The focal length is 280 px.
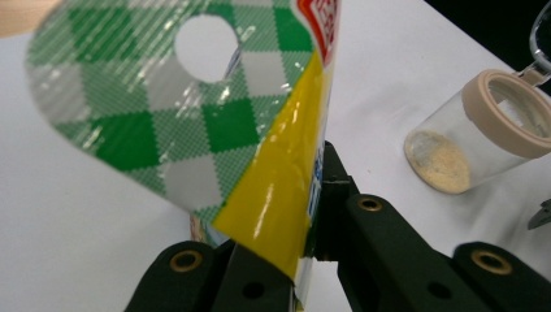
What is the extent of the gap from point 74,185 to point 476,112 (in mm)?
296

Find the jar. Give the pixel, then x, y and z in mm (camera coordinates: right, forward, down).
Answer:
[484,133], at (161, 216, -18)

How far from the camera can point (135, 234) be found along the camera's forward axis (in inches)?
7.15

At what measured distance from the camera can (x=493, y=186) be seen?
0.304 metres

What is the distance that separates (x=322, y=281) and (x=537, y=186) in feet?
0.988

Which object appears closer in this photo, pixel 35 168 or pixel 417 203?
pixel 35 168

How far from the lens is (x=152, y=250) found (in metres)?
0.180

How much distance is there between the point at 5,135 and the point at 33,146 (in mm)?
18

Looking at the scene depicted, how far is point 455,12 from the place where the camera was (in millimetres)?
645

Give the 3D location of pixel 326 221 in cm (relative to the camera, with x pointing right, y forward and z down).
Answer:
(1.5, 8.3, 1.9)

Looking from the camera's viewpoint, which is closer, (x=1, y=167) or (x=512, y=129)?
(x=1, y=167)

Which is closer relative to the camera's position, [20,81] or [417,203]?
[20,81]

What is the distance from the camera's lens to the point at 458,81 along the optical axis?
38.9 centimetres

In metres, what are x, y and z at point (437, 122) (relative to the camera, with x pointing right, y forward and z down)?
(0.148, 0.257, -0.031)

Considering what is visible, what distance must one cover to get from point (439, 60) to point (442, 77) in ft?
0.123

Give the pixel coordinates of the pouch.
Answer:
(277, 176)

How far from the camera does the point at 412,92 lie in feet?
1.138

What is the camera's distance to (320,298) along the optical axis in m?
0.195

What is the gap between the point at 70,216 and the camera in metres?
0.176
